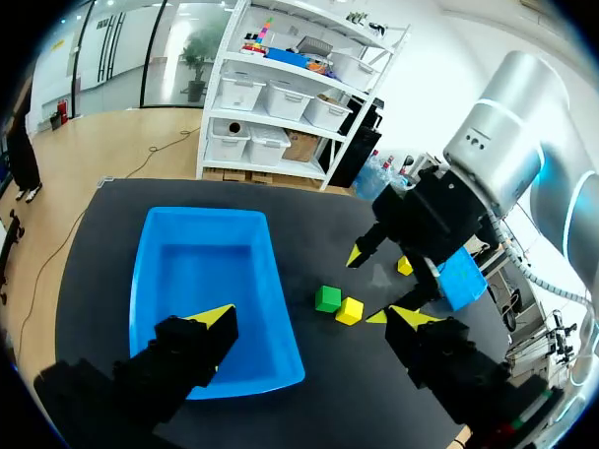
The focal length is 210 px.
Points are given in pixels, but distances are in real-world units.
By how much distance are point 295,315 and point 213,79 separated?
1349 millimetres

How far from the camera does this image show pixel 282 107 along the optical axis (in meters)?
1.28

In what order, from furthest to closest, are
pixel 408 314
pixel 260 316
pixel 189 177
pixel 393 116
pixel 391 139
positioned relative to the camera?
pixel 391 139 → pixel 393 116 → pixel 189 177 → pixel 260 316 → pixel 408 314

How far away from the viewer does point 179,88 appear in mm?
1953

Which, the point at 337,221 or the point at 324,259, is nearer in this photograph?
the point at 324,259

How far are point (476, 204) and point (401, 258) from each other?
321mm

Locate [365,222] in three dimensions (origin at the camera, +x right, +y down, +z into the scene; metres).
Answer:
(0.165, -0.007, 0.505)

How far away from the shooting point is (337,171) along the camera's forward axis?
1.88 metres

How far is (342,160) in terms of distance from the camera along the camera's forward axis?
70.72 inches

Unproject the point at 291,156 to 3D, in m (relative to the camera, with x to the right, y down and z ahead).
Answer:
(-0.076, -0.590, 1.724)

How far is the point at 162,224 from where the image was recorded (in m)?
0.24

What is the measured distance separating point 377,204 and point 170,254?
0.28 metres

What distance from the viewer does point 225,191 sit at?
1.315 feet

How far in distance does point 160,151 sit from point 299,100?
1283 millimetres

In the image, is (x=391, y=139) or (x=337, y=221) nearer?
(x=337, y=221)

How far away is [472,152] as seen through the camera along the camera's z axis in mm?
123

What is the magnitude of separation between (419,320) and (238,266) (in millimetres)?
267

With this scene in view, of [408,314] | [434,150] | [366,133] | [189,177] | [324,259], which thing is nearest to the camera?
[408,314]

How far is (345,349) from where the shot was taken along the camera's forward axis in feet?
0.86

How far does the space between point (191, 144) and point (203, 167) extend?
525 mm

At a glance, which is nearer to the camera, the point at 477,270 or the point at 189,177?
the point at 477,270

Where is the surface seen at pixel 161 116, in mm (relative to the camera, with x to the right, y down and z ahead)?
(-1739, -1354, 1902)

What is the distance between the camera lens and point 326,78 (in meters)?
1.13
